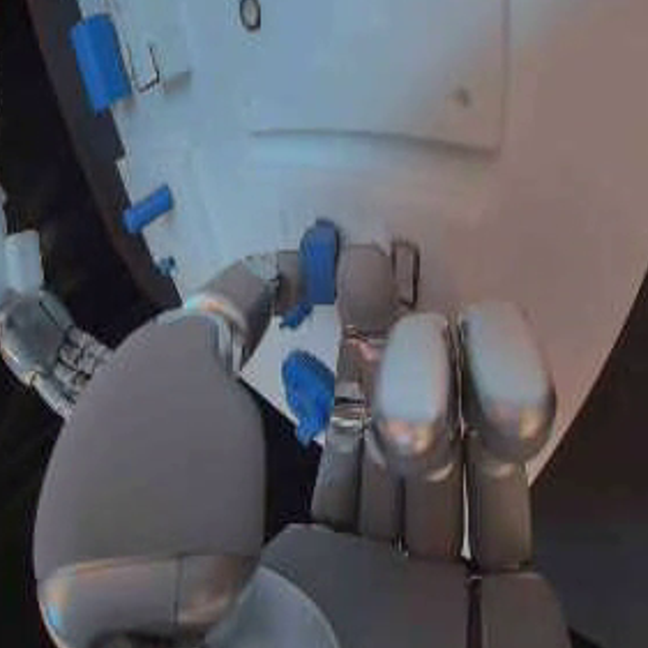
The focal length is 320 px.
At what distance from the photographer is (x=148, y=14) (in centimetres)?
11.6

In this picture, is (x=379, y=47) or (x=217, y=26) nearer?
(x=379, y=47)

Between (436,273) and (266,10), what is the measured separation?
0.326 feet

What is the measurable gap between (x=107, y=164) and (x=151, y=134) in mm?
218

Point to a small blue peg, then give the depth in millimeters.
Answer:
(310, 397), 219 millimeters

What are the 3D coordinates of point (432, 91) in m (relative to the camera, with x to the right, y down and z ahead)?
(0.031, -0.052, 0.077)

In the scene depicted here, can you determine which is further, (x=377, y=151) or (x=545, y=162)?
(x=377, y=151)

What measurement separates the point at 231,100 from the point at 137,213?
10.8 cm

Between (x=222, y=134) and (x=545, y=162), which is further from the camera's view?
(x=222, y=134)

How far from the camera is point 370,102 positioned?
9.1cm

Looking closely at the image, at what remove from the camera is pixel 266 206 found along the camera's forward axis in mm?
157

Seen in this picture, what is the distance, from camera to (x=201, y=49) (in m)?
0.13

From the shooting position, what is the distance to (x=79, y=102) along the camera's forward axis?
1.037 feet

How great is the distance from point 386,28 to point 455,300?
76mm

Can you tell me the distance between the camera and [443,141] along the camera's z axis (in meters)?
0.09

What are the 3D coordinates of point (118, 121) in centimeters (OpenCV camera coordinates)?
(-19.6, -16.2, 24.4)

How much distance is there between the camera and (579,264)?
7.5 centimetres

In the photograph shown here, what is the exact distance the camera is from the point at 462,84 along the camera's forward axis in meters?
0.07
